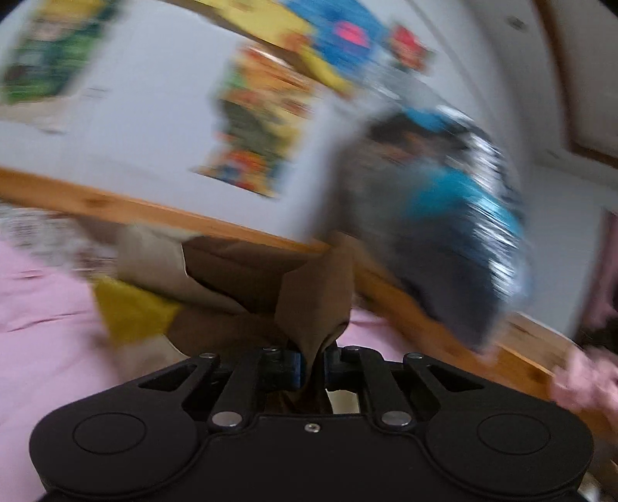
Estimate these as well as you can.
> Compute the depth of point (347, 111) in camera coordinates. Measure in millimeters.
777 millimeters
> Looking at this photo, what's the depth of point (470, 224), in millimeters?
479 millimeters
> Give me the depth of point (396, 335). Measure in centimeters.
62.1 centimeters
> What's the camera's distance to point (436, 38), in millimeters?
893 millimeters
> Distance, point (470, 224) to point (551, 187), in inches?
93.0 inches
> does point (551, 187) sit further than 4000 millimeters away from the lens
no
